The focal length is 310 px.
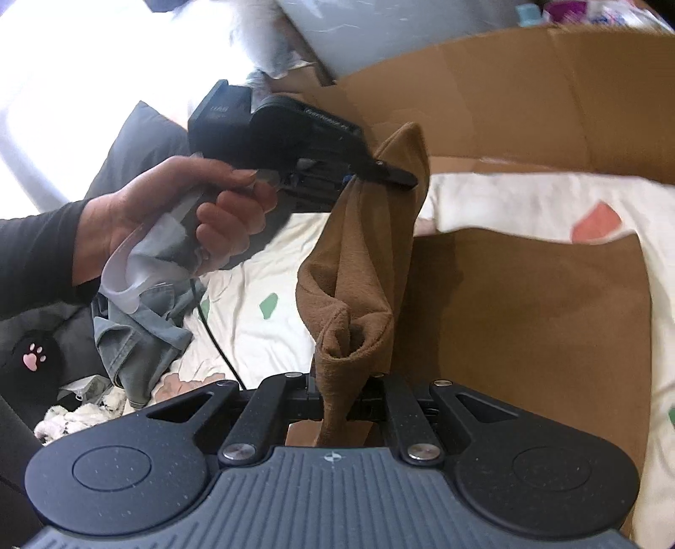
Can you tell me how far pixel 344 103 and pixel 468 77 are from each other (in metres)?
0.372

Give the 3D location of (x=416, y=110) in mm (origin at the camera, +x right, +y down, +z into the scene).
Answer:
(166, -351, 551)

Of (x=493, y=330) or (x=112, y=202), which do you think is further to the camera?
(x=493, y=330)

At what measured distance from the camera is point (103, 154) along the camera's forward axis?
740 millimetres

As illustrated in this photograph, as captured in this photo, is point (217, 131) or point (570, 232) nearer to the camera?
point (217, 131)

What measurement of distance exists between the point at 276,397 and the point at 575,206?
1.340ft

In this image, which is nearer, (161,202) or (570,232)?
(161,202)

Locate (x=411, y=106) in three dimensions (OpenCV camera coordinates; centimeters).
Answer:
(15.7, -35.9, 54.7)

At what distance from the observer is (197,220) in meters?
0.215

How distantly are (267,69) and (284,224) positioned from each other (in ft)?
1.399

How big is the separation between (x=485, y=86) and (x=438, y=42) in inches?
4.92

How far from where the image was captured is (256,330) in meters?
0.507

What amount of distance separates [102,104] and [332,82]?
2.464 ft

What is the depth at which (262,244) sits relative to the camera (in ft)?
2.165

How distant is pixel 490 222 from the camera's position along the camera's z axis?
37.8 centimetres

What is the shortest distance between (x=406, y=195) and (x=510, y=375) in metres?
0.178

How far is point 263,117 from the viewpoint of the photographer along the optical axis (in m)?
0.217

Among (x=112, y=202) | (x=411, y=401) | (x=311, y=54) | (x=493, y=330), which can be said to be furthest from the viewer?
(x=311, y=54)

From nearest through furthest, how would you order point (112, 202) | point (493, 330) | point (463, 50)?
point (112, 202) < point (493, 330) < point (463, 50)

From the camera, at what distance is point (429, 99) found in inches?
19.60

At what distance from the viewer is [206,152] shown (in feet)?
0.766

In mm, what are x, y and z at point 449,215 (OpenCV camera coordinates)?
(169, -100, 432)

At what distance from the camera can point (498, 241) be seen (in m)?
0.326
